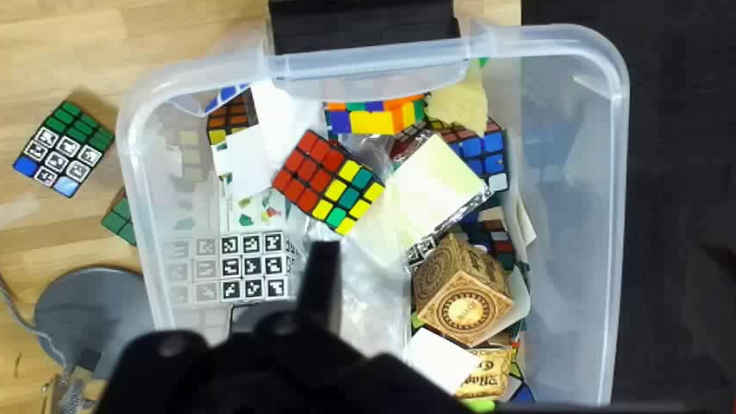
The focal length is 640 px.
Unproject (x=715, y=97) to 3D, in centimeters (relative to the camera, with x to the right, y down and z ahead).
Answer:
(81.8, -25.8, 145.5)

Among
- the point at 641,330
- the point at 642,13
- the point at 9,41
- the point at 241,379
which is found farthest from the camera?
the point at 641,330

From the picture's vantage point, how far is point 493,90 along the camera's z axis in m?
0.541

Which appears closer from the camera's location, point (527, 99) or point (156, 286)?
point (156, 286)

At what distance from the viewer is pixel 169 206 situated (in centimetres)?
41.0

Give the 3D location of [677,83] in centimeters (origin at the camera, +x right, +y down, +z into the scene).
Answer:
(71.4, -28.5, 143.1)

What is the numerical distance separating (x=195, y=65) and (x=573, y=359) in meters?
0.351

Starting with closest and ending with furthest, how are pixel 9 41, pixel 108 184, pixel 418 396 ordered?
pixel 418 396 < pixel 9 41 < pixel 108 184

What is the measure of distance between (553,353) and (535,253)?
0.282 feet

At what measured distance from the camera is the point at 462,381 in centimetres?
53.8

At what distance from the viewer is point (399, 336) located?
20.39 inches

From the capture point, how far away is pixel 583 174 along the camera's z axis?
1.365 feet

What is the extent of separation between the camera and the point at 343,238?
21.03 inches

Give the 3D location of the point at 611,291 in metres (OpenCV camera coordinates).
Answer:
(0.159, 0.055, 0.410)

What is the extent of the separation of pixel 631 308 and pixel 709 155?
454mm

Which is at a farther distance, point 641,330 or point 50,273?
point 641,330

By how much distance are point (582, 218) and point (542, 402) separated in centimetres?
21.6

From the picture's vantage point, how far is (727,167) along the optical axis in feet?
5.044

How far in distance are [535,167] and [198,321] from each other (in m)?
0.292

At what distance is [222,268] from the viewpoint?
1.723 ft

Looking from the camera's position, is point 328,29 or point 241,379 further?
point 328,29

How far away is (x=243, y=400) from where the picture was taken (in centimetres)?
11.5

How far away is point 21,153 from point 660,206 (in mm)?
1440
